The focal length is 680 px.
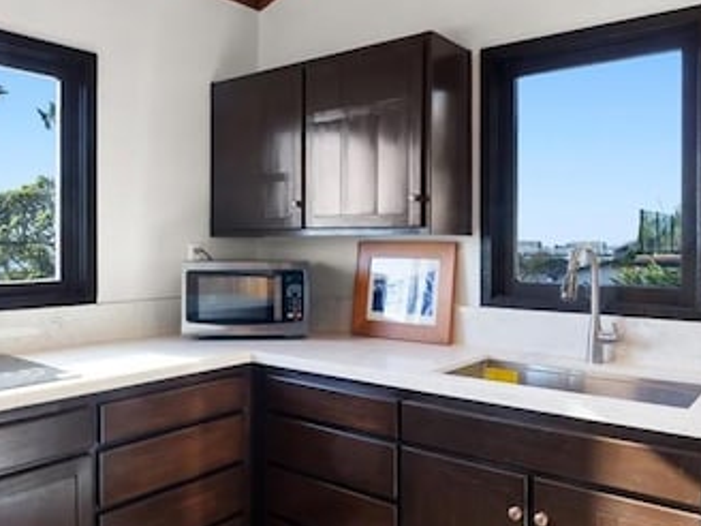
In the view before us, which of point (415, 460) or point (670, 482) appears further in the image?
point (415, 460)

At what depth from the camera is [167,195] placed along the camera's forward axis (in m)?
2.81

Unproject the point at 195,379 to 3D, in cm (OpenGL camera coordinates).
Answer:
(-49, -37, -215)

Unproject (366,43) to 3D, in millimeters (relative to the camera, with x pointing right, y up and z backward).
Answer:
(64, 885, -2734)

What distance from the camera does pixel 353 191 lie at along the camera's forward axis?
245 cm

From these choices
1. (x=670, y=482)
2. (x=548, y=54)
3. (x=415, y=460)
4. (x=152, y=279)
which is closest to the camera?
(x=670, y=482)

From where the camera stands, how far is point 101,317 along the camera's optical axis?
257 centimetres

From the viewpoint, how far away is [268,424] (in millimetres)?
2316

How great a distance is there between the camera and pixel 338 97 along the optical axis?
2466 millimetres

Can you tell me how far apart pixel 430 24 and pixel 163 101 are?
1.12 metres

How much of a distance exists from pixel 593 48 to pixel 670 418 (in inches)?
50.4

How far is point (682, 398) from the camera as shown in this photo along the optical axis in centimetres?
186

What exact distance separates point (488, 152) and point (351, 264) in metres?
0.75

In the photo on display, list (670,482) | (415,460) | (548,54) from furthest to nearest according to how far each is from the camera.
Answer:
(548,54) → (415,460) → (670,482)

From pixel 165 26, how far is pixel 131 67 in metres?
0.25

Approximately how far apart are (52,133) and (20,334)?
0.75 metres

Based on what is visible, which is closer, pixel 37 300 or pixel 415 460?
pixel 415 460

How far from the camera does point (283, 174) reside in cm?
267

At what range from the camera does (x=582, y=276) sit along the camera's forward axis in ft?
7.29

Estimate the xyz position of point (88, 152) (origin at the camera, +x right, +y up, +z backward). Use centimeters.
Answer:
(-98, 41, -253)

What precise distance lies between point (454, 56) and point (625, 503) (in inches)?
60.1

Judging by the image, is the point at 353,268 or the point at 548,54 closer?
the point at 548,54

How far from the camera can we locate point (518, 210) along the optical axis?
243 centimetres
